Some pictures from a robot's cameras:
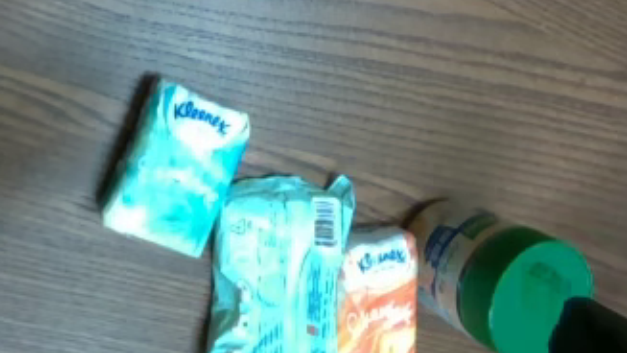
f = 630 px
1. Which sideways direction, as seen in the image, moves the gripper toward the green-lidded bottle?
Right
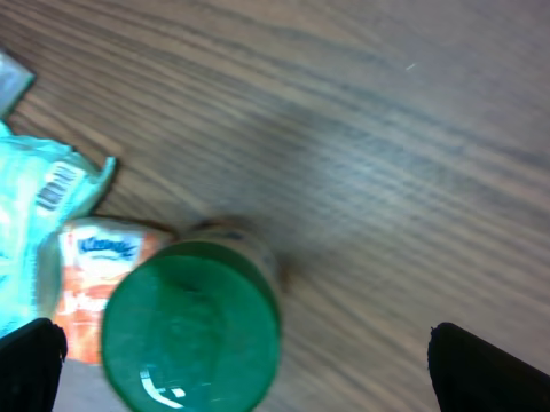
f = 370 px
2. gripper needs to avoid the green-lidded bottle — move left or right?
Right
